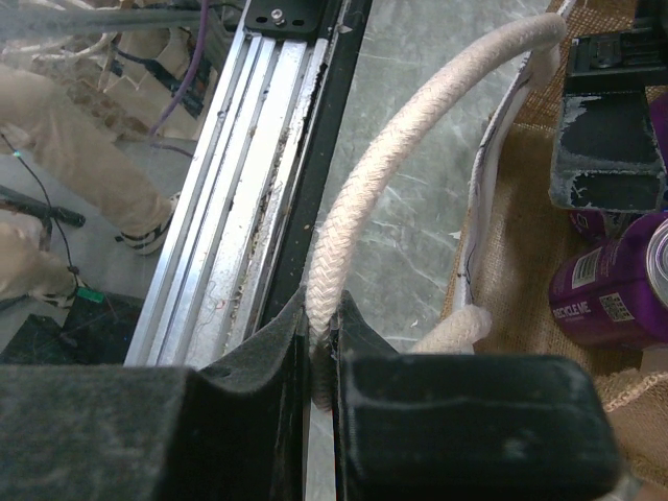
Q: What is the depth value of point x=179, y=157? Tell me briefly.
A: Point x=179, y=157 appears at a camera distance of 1.284 m.
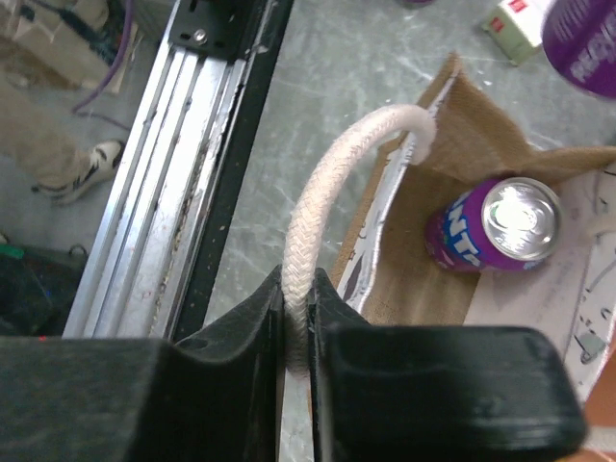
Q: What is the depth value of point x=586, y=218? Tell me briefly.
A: Point x=586, y=218 appears at a camera distance of 0.226 m.
